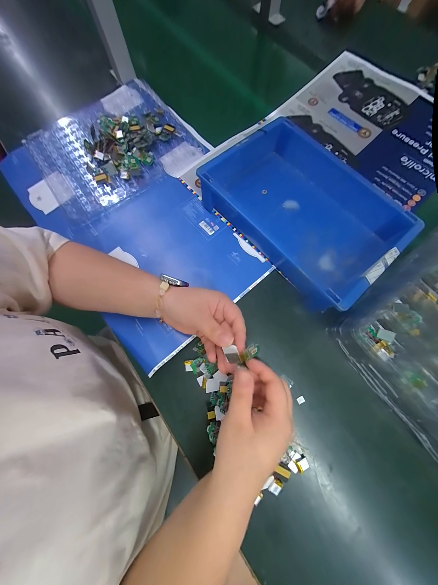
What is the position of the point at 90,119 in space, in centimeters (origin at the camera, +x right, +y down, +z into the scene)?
(-27.5, -36.9, 41.8)

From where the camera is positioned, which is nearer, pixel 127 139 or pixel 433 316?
pixel 433 316

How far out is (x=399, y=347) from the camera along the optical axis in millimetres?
270

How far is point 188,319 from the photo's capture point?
9.49 inches

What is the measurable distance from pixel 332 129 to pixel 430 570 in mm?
750

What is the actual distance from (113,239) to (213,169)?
0.711 ft

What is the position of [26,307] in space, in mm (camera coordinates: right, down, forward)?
(-240, 19, 243)

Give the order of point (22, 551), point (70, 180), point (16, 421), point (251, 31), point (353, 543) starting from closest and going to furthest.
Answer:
point (22, 551) < point (16, 421) < point (353, 543) < point (70, 180) < point (251, 31)

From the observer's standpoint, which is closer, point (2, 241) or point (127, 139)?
point (2, 241)

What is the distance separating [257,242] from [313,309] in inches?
5.88

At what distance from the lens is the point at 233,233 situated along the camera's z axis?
1.187 feet

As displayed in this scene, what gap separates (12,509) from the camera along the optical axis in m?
0.14

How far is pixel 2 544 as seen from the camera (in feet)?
0.41

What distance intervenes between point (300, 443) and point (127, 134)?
24.46 inches

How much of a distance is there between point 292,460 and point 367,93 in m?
0.78

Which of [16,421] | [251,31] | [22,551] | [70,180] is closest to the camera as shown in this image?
[22,551]

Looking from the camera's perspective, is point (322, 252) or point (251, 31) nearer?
point (322, 252)

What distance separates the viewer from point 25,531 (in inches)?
5.25

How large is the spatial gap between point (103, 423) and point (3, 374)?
10.3 centimetres

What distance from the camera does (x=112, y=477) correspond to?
0.645 feet

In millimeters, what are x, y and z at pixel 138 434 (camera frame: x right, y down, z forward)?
(-110, 193, 268)

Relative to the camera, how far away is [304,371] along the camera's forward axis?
0.31 metres

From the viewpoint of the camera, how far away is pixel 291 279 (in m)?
0.33
